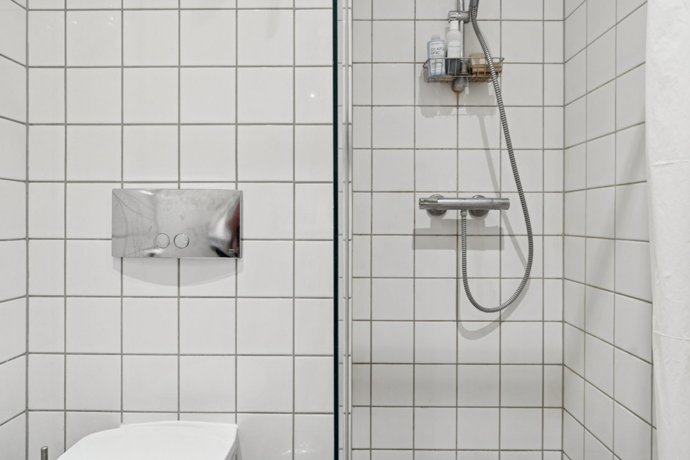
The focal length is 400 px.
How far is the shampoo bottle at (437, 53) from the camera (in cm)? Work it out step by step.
Endpoints: (436, 35), (436, 77)
True size ~ 13.8 cm
Size in the image = 77 - 35 = 42 px
Distance = focal length * true size / size in the image = 400 * 13.8 / 42 = 131.4 cm
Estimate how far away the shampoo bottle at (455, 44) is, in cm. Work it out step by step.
Endpoints: (454, 20), (454, 76)
True size ~ 18.6 cm
Size in the image = 76 - 20 = 56 px
Distance = focal length * true size / size in the image = 400 * 18.6 / 56 = 132.9 cm
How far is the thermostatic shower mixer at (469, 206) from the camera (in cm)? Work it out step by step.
Endpoints: (418, 205), (509, 206)
True size ~ 31.1 cm
Size in the image = sqrt((509 - 418)**2 + (206 - 205)**2) = 91 px
Distance = focal length * true size / size in the image = 400 * 31.1 / 91 = 136.7 cm
